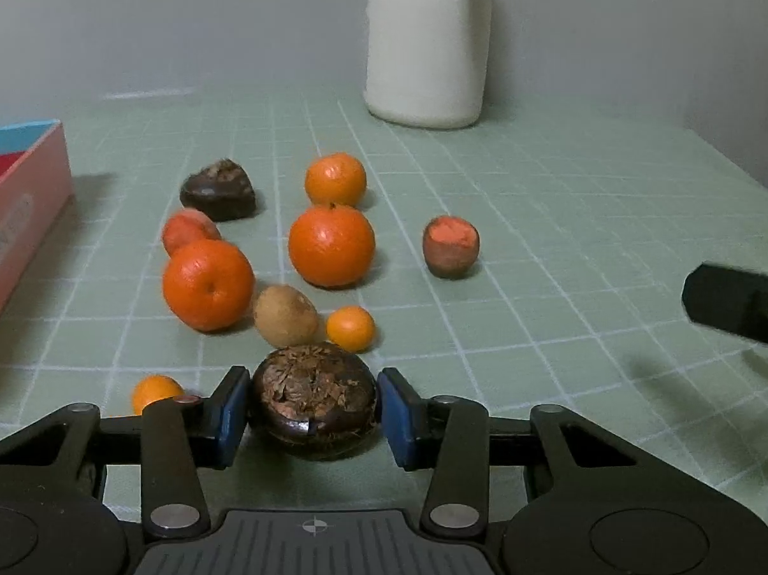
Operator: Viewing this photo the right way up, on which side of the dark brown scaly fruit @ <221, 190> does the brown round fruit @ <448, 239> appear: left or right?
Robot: right
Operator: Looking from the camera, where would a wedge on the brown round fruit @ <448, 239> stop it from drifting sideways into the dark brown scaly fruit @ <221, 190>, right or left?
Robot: left
